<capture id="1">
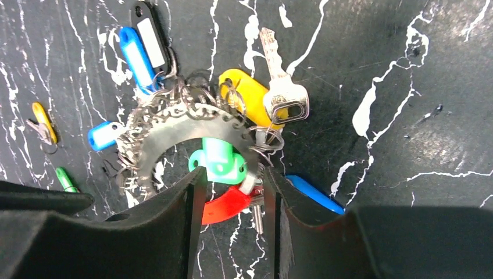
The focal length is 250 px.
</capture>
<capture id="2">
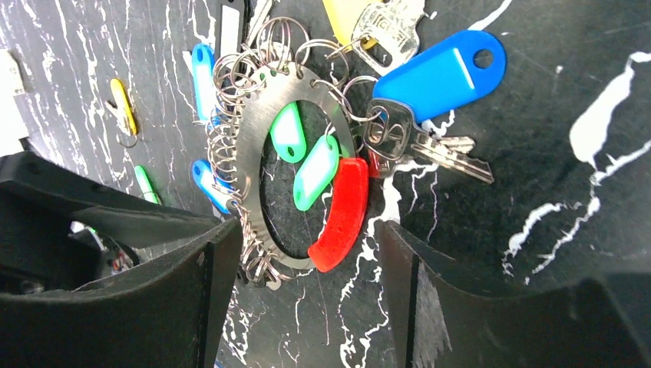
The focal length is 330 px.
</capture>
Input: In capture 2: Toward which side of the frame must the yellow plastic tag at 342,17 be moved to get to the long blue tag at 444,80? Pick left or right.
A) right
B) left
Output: A) right
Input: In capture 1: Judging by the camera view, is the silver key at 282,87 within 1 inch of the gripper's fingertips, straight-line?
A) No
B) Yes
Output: A) No
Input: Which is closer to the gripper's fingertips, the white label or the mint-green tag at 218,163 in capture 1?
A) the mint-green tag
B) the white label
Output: A) the mint-green tag
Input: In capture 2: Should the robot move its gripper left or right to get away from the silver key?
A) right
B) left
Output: B) left
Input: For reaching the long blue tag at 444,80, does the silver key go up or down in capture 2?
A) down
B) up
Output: A) down
